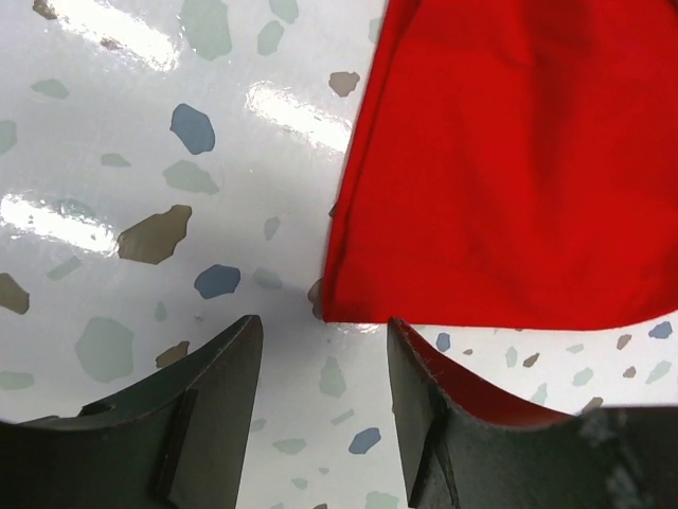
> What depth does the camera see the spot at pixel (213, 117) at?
13.1 centimeters
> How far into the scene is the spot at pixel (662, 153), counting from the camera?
20.0 centimeters
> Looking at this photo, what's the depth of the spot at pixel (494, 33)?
15.6 centimeters
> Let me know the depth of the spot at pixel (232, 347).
11.2 centimeters
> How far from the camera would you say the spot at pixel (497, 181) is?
17.2 centimeters
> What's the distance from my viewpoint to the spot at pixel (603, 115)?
18.3 centimeters
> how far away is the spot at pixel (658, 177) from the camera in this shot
20.3 centimeters
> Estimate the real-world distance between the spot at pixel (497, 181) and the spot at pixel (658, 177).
9.8 centimeters
